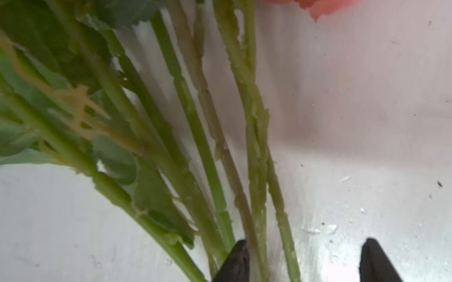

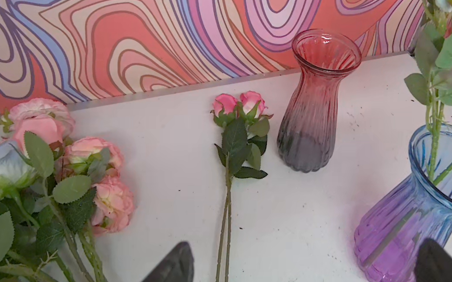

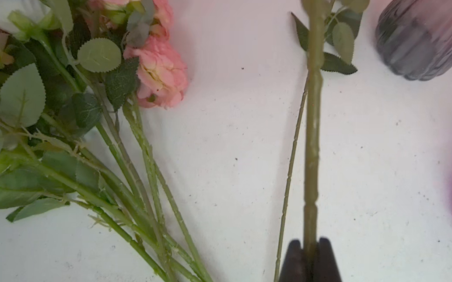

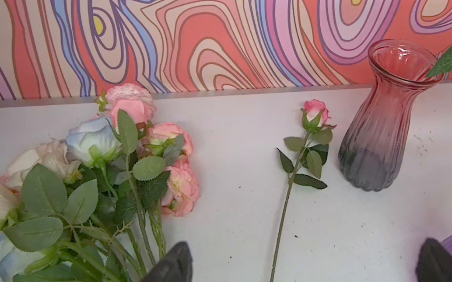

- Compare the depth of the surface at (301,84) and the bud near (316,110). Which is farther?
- The surface at (301,84).
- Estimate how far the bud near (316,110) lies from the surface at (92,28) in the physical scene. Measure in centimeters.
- 42.4 cm.
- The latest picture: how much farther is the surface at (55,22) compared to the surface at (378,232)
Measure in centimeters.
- 15.3 cm.
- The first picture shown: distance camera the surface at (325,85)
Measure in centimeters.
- 12.3 cm.
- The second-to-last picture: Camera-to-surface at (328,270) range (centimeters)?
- 8.0 cm.
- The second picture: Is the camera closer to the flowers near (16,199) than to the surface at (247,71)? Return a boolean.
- True
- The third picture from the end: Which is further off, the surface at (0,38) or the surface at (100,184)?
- The surface at (0,38).
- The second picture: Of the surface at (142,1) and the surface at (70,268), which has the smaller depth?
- The surface at (70,268).
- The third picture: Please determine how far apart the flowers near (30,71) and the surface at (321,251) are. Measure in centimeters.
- 31.5 cm.
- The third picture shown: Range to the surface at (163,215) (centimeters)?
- 32.8 cm.
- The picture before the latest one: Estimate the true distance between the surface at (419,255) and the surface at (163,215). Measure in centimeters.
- 26.7 cm.
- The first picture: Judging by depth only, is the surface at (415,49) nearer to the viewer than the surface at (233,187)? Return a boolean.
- True
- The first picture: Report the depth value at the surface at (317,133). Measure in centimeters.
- 12.9 cm.
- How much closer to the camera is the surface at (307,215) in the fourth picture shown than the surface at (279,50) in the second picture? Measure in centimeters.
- 22.4 cm.
